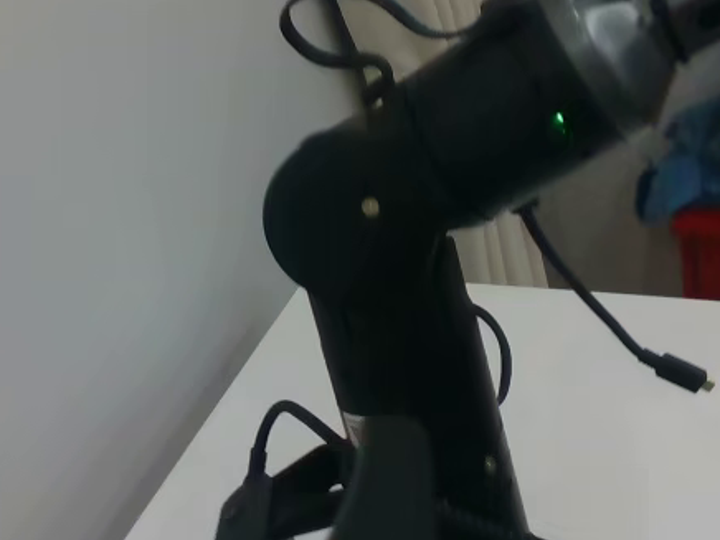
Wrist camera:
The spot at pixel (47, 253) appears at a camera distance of 81.4 centimetres.
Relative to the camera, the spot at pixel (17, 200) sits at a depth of 78.0 centimetres.
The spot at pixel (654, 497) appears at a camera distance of 70.7 centimetres.
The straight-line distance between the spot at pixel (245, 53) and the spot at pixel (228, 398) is 42.7 centimetres.
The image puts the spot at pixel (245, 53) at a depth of 112.4 centimetres.
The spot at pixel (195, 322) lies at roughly 104.0 centimetres from the camera.
